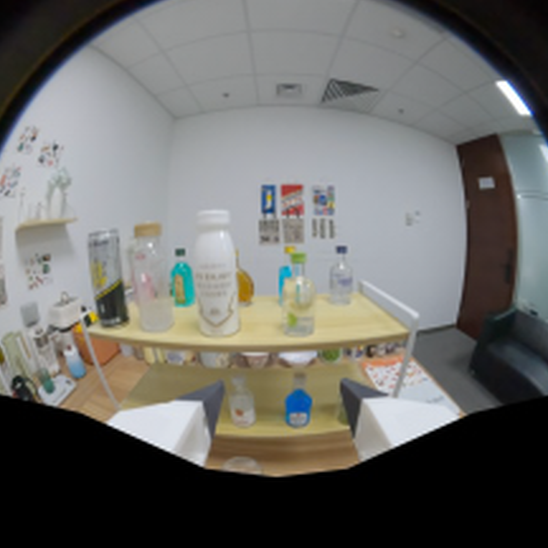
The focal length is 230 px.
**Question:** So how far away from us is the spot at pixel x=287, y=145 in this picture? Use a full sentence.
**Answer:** The depth of the spot at pixel x=287, y=145 is 1.89 m.

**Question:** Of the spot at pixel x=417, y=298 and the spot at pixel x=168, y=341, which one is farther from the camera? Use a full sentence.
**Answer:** Looking at the spot at pixel x=168, y=341 and the spot at pixel x=417, y=298, the one further back is the spot at pixel x=417, y=298.

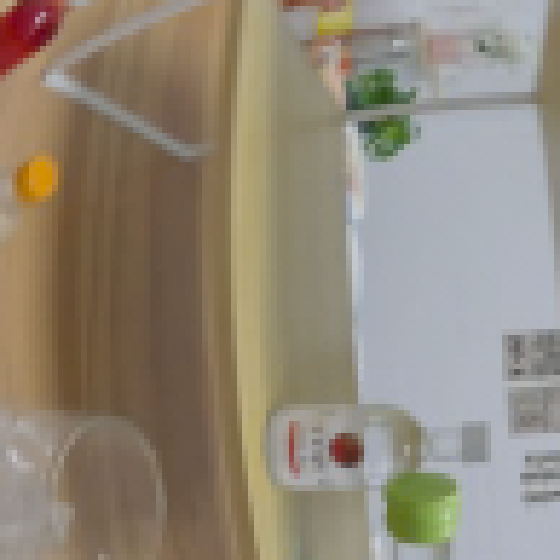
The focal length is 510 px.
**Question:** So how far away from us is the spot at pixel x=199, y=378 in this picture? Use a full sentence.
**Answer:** The depth of the spot at pixel x=199, y=378 is 0.47 m.

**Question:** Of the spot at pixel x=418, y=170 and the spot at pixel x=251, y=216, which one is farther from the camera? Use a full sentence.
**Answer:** Looking at the spot at pixel x=251, y=216 and the spot at pixel x=418, y=170, the one further back is the spot at pixel x=418, y=170.

